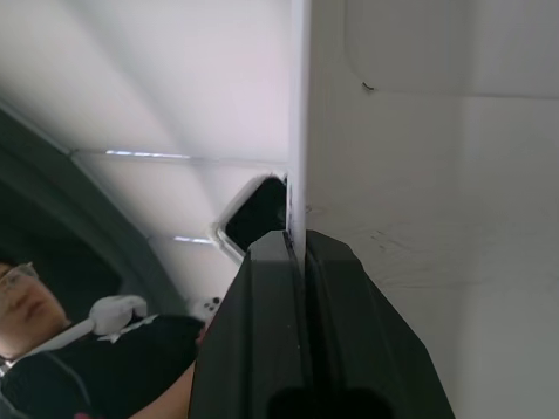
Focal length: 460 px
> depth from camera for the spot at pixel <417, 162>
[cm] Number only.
13.3
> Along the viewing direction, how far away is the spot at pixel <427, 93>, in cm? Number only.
13.5
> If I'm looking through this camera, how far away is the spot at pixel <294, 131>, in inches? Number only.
3.6
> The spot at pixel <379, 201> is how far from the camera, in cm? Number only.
13.2
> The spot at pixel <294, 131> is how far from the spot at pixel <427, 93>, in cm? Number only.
6.3
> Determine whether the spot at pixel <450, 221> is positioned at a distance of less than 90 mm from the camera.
Nope
